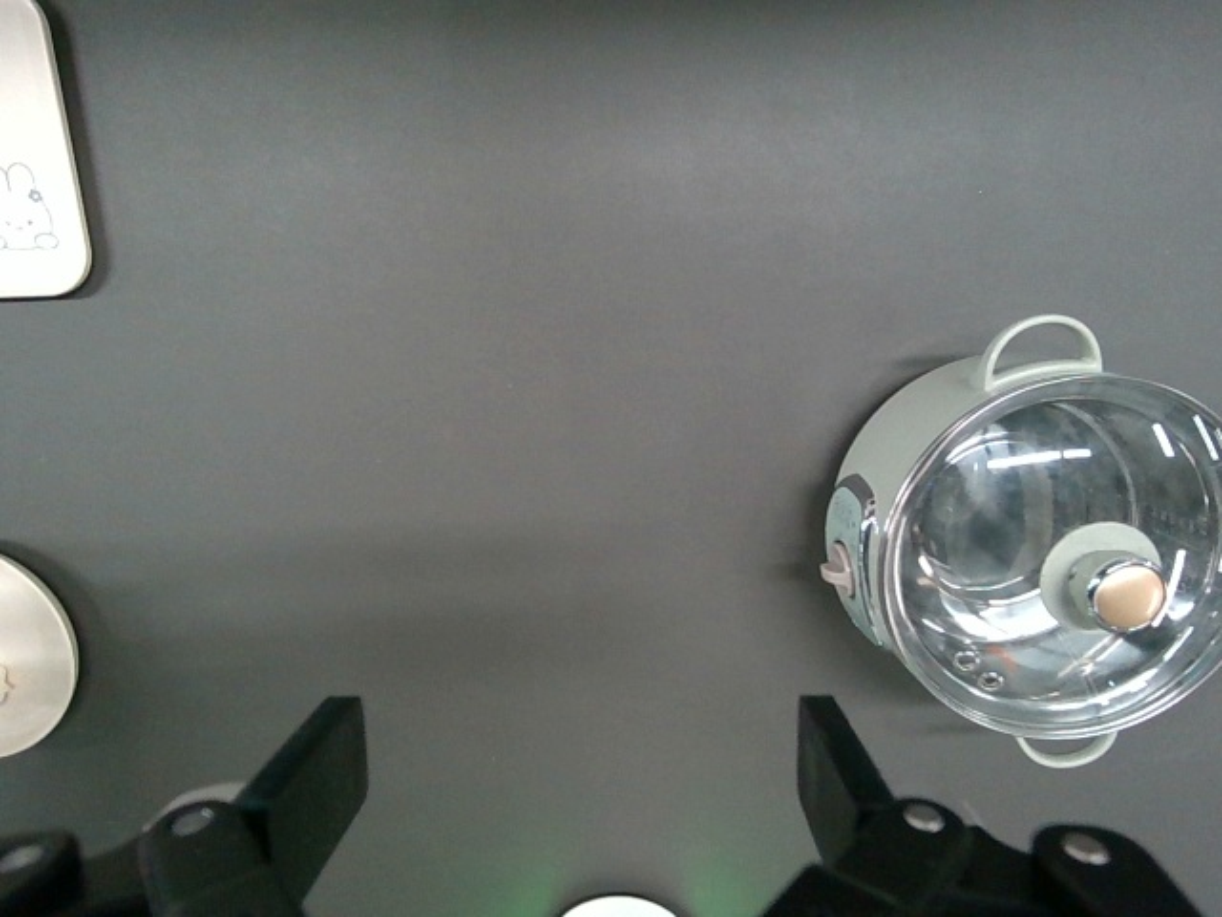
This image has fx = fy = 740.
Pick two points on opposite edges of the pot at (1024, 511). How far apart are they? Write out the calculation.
Real size ≈ 23.6 cm
Edges: (937, 698), (1152, 382)
Size in pixels = sqrt((1152 - 937)^2 + (698 - 382)^2) = 382 px
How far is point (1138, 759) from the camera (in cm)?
63.4
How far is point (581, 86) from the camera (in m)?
0.535
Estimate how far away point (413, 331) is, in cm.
57.3
